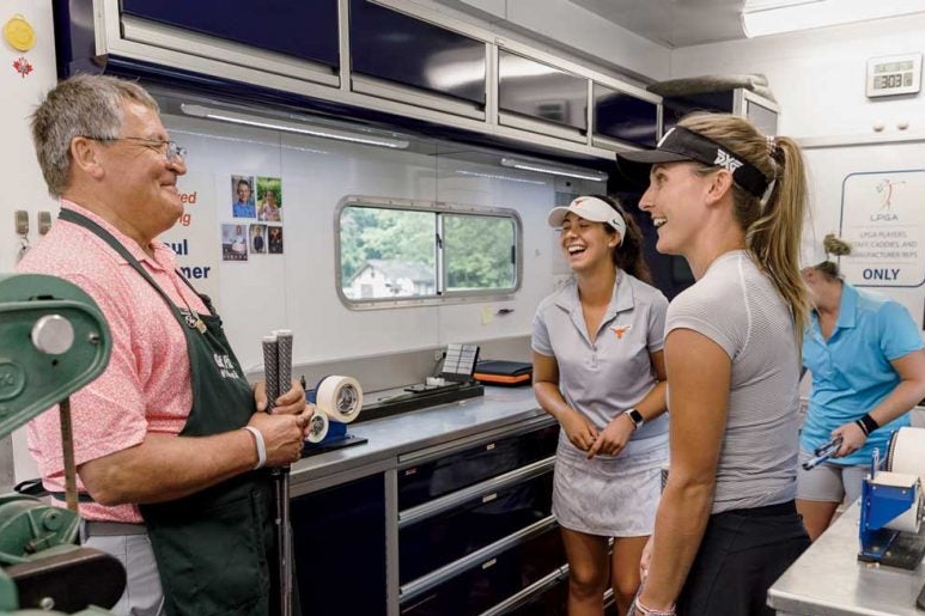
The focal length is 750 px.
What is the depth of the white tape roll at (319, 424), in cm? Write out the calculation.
Endpoints: (323, 411), (312, 443)
Physical span ≈ 10.6 cm
Apparent span = √((323 − 312)² + (443 − 411)²) = 34 px
Distance from the camera = focal length × physical span / apparent span = 750 × 10.6 / 34 = 233.8 cm
